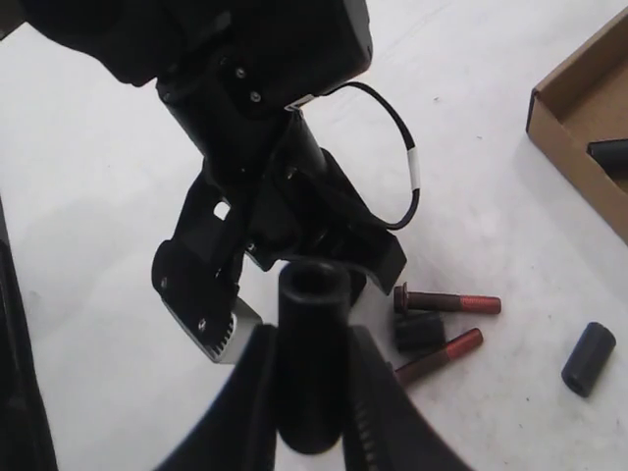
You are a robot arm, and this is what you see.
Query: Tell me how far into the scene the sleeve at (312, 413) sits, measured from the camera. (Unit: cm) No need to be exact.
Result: 11
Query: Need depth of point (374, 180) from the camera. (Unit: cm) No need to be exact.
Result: 38
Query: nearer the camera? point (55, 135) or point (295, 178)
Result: point (295, 178)
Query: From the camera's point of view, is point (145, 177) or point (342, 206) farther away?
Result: point (145, 177)
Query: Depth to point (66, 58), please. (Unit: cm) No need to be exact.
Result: 56
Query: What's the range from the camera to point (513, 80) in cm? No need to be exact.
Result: 39
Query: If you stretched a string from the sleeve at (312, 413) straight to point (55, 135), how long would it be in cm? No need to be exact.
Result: 49
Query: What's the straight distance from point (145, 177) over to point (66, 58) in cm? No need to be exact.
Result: 23
